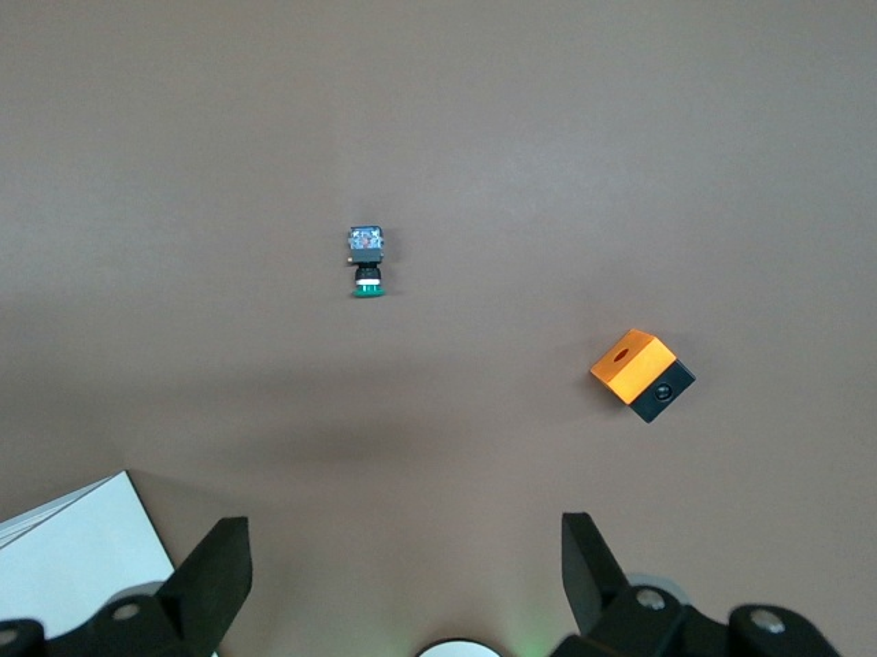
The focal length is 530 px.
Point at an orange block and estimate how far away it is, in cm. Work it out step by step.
Pixel: (637, 359)
Edges: (609, 387), (656, 340)
Size in pixels = √((656 − 609)² + (387 − 340)²) = 66 px
Real size ≈ 7.0 cm
Distance from the camera = focal length × real size ÷ size in pixels = 530 × 7.0 ÷ 66 = 56.2 cm
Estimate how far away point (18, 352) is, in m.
0.642
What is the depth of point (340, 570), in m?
0.676
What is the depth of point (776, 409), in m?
0.638
